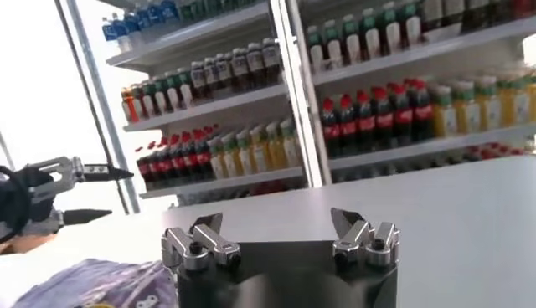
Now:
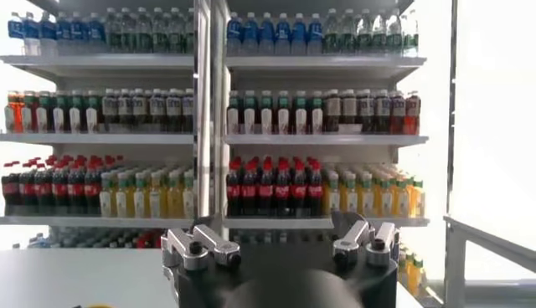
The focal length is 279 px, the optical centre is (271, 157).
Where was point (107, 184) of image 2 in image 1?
[214, 150]
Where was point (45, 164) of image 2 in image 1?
[162, 144]
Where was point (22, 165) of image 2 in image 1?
[147, 148]
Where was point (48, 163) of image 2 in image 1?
[164, 143]
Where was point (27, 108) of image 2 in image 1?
[136, 99]
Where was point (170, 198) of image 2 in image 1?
[272, 151]
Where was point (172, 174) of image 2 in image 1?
[269, 128]
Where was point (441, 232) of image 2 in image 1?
out of view
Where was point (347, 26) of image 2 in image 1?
out of view
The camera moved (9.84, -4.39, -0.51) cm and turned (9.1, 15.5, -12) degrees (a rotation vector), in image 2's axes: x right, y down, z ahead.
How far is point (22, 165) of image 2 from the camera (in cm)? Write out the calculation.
Match in image 1: (147, 148)
Lens distortion: small
Without the rotation = (147, 148) rotated by (-9.1, -15.5, 12) degrees = (43, 156)
Parallax in x = 43 - 22 = 21 px
Pixels from centre = 43 - 271 = -228 px
Depth = (focal length * move right - pixels from centre * move ahead) / parallax = (279 * 9.84 - (-228) * (-0.51)) / 21 = (2745.36 - 116.28) / 21 = 2629.08 / 21 = 125.2 cm
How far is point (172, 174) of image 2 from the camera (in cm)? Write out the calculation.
Match in image 1: (269, 128)
Lens distortion: small
Without the rotation = (269, 128) rotated by (-9.1, -15.5, 12) degrees = (194, 164)
Parallax in x = 194 - 172 = 22 px
Pixels from centre = 194 - 271 = -77 px
Depth = (focal length * move right - pixels from centre * move ahead) / parallax = (279 * 9.84 - (-77) * (-0.51)) / 22 = (2745.36 - 39.27) / 22 = 2706.09 / 22 = 123.0 cm
